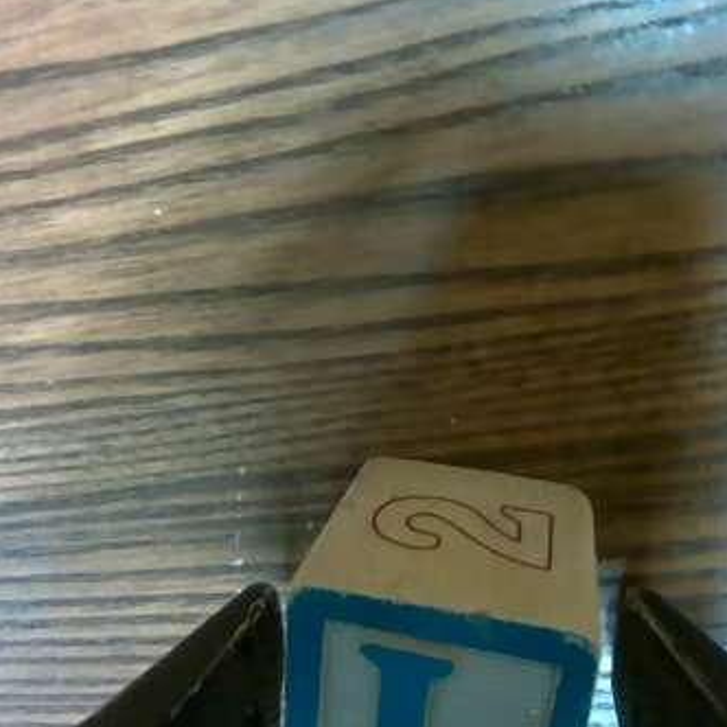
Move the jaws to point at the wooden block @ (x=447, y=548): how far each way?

Right 1 mm; up 21 mm

